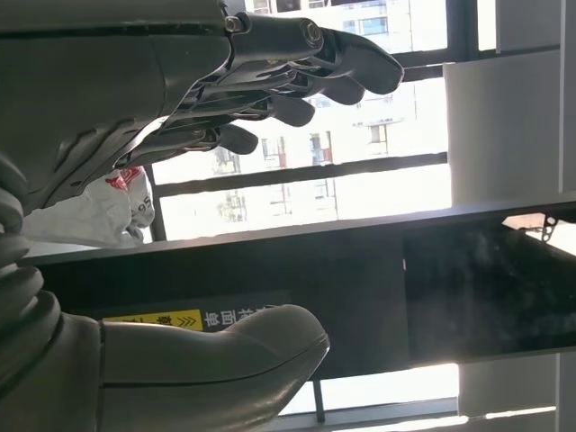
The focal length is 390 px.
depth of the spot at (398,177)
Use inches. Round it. 84 in
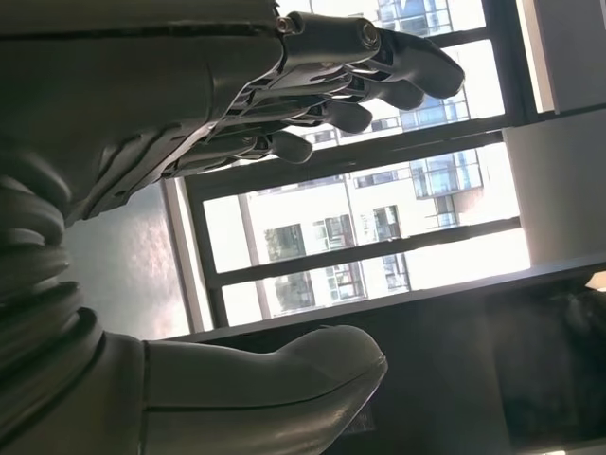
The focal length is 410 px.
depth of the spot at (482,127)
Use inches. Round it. 78 in
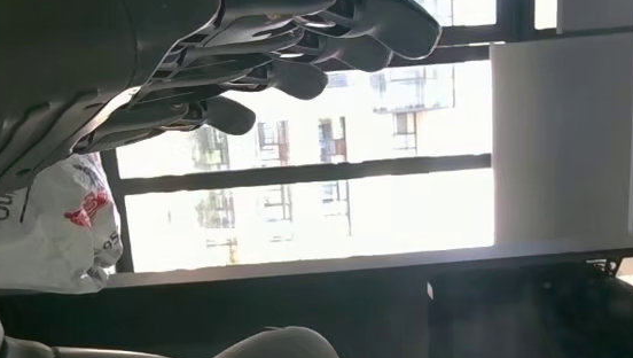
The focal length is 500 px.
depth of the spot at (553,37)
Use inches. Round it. 79 in
